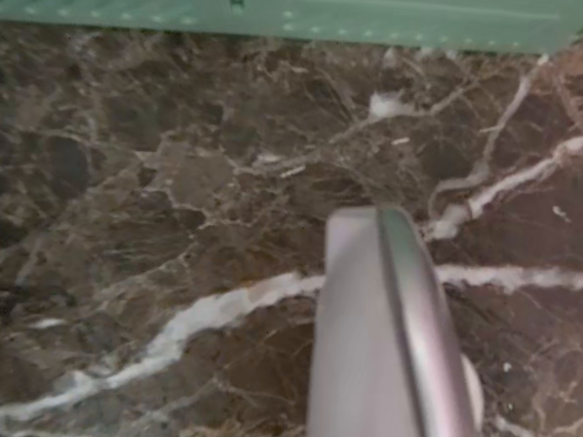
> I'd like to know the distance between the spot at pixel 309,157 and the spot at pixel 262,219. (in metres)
0.019
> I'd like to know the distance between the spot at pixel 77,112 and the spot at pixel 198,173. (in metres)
0.030
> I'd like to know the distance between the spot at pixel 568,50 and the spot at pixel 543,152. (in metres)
0.028
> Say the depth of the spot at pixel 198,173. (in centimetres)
14.4
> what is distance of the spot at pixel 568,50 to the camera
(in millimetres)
147
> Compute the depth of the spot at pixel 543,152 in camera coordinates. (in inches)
5.8
